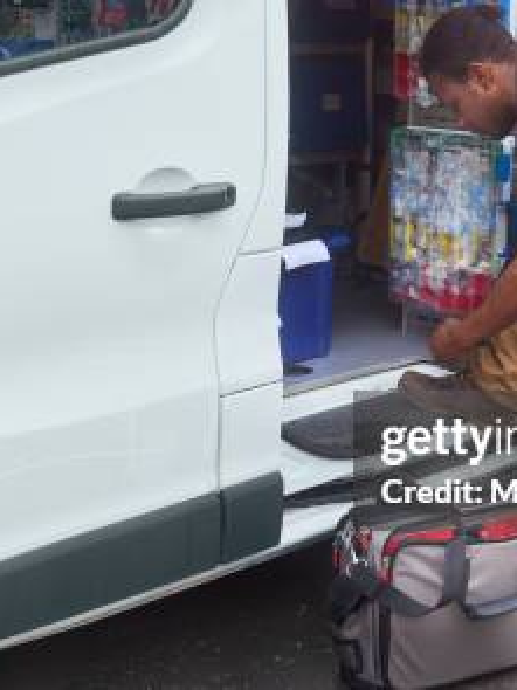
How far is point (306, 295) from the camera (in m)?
4.598
